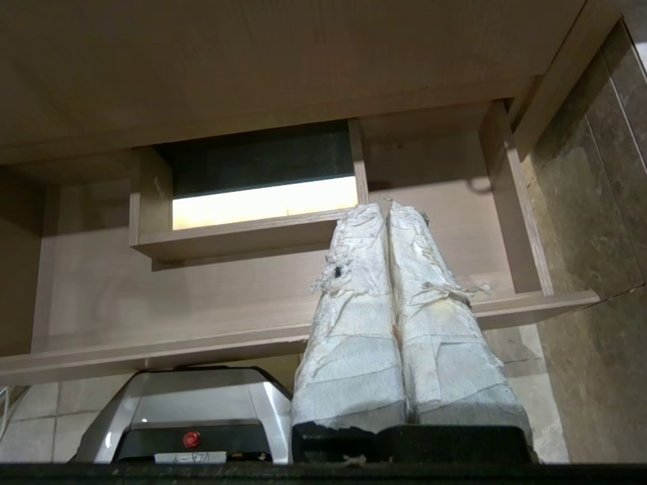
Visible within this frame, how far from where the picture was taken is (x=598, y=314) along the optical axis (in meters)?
0.702

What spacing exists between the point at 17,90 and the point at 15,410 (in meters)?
0.838

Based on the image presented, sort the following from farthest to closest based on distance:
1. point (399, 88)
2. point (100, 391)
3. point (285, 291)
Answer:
point (100, 391) > point (285, 291) > point (399, 88)

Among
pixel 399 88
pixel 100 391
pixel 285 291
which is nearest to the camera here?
pixel 399 88

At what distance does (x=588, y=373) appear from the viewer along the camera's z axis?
0.763 m

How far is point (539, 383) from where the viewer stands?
930 millimetres

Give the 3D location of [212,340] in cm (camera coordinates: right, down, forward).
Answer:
(-15.4, 13.6, 61.0)

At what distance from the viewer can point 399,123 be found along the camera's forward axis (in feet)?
2.663

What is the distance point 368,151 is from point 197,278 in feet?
1.383

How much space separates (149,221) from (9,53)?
34.2 cm

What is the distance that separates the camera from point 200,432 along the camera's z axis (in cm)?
76.6

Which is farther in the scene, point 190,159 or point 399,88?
point 190,159

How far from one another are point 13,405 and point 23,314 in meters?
0.392

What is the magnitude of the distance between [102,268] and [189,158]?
11.51 inches

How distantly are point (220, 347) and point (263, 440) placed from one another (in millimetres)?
244

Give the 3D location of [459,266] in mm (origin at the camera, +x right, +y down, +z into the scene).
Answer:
(254, 44, 793)

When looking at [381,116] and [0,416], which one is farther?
[0,416]

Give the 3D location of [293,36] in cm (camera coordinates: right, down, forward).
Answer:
(-3.6, -25.0, 52.6)

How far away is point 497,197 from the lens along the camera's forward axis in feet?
2.614

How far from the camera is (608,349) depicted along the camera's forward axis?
2.260 ft

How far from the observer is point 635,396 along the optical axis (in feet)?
2.077

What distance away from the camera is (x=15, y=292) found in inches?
32.22

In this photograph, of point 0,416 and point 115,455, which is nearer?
point 115,455
